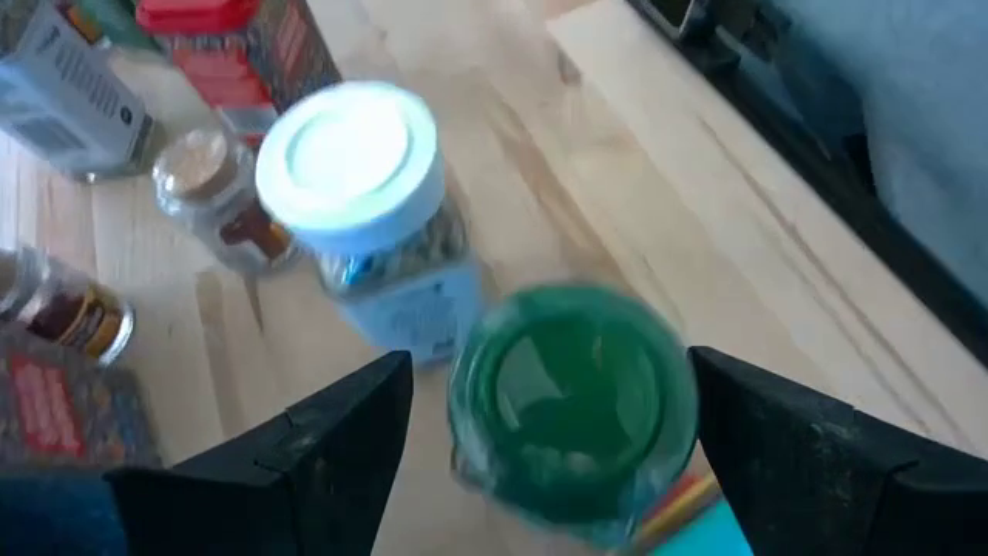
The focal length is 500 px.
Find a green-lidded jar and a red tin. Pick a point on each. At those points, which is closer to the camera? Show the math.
Green-lidded jar: pixel (570, 393), depth ≈ 9.0 cm
Red tin: pixel (232, 37), depth ≈ 20.1 cm
Depths: 9.0 < 20.1
Closer to the camera: green-lidded jar
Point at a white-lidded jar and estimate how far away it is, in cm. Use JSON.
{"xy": [358, 184], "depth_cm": 11.6}
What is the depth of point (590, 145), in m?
0.254
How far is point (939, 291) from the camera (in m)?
0.207
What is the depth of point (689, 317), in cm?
21.0
